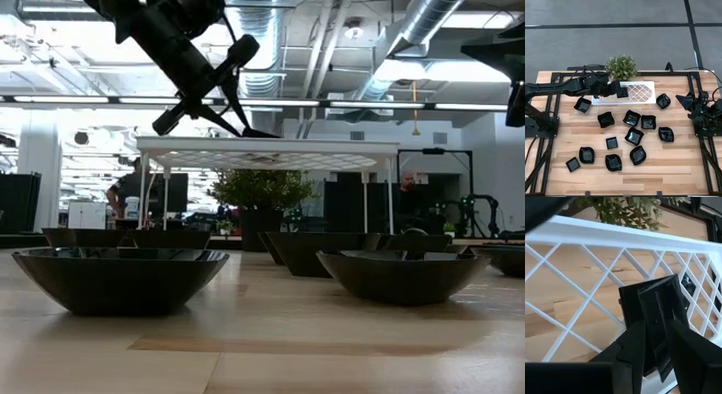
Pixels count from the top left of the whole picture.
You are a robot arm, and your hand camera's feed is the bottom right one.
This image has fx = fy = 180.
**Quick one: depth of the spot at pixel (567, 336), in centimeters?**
It's 25.6 cm away.

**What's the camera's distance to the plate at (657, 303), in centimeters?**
Depth: 13.2 cm.

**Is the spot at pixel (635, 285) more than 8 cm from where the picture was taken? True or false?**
true

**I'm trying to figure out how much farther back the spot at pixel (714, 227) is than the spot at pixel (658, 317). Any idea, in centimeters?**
39.2 cm more distance.

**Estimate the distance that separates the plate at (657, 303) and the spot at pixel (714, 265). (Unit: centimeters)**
About 15.3 cm apart.

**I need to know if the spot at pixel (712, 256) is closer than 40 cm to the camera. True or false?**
true

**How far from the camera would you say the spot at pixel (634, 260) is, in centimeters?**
I'd say 14.9 cm.

